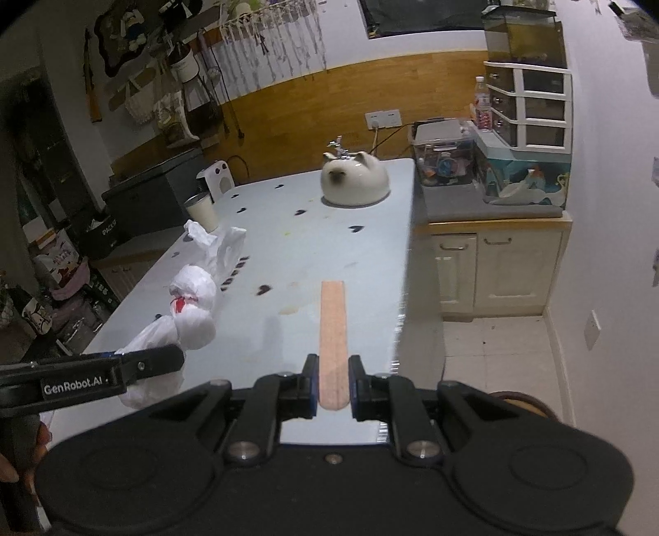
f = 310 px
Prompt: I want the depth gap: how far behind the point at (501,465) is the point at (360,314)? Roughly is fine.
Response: roughly 38 centimetres

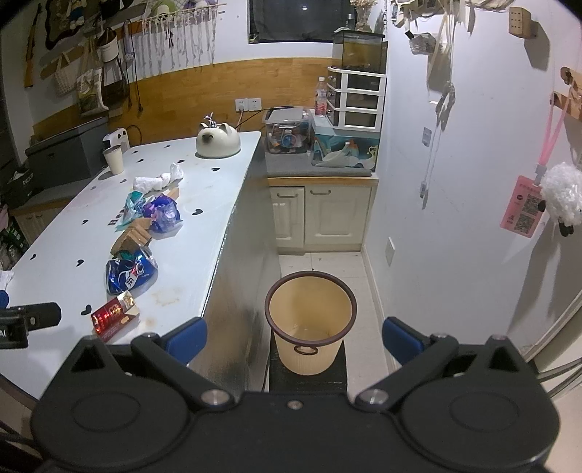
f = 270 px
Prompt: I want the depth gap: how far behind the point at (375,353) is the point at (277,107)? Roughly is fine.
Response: roughly 44 centimetres

